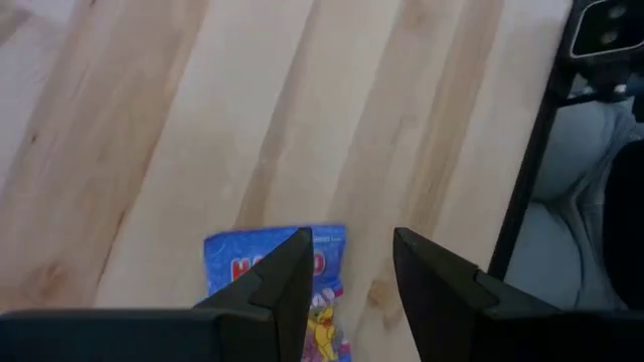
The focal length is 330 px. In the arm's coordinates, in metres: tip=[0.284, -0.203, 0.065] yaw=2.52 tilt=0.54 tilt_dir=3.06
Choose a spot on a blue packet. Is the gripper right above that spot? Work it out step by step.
Blue packet: pixel (237, 247)
Going straight down, the gripper lands at: (286, 211)
Gap right in the image ≈ -0.025 m
Gap up in the image ≈ -0.014 m
Image right, in the arm's axes = (cos(yaw), sin(yaw)) = (cos(2.52), sin(2.52)) = (-0.813, 0.582)
Image up, in the arm's axes = (-sin(yaw), cos(yaw)) = (-0.582, -0.813)
Move = gap right × image right + gap up × image up = -0.025 × (-0.813, 0.582) + (-0.014) × (-0.582, -0.813) = (0.028, -0.003) m
Goal = tip + move = (0.284, -0.203) + (0.028, -0.003) = (0.312, -0.206) m
Distance to move = √(0.028² + (-0.003)²) = 0.028 m
Lined up (within 0.02 m)? 0.028 ≥ 0.02, so no
